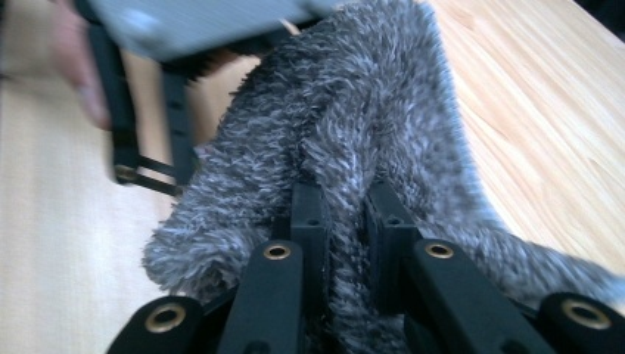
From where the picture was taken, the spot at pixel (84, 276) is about 169 millimeters away.
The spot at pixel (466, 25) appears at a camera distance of 340 millimeters.
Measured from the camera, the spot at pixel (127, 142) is 110 millimeters away.
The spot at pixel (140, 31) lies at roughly 96 millimeters from the camera.
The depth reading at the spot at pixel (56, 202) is 186 millimeters.
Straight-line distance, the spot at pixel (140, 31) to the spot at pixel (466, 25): 347 millimeters.
